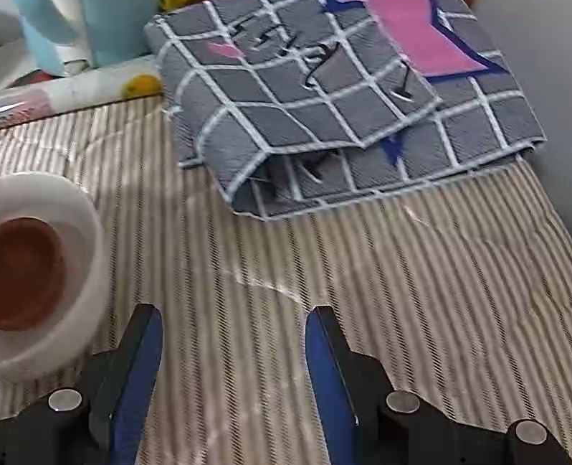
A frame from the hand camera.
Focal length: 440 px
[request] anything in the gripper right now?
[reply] no, nothing between the fingers
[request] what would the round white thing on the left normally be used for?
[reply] holding food or liquid
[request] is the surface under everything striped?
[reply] Yes, it has stripes running along it.
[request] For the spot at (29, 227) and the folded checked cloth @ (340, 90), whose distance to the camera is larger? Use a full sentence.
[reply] Comparing the spot at (29, 227) with the folded checked cloth @ (340, 90), the object at greater depth is the folded checked cloth @ (340, 90).
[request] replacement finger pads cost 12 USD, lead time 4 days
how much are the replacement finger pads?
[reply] 12 USD
